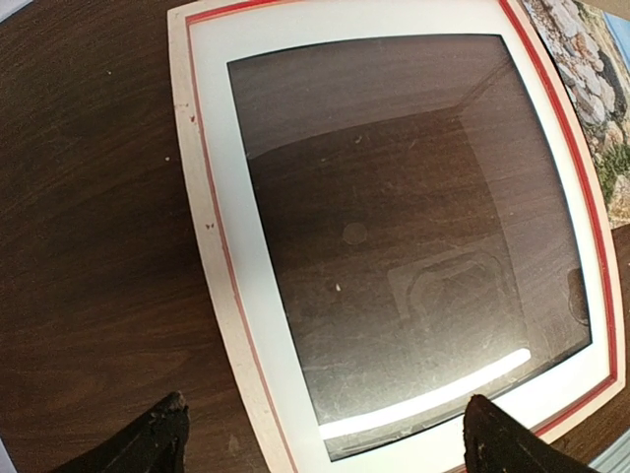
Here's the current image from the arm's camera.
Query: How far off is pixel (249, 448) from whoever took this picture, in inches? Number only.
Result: 8.1
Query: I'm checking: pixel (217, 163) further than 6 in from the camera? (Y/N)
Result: Y
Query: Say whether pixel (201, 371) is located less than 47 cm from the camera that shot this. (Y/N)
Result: Y
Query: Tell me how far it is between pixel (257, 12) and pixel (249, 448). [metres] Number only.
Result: 0.345
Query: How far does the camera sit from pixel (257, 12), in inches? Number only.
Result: 9.0
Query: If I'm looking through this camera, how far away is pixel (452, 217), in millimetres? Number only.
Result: 230
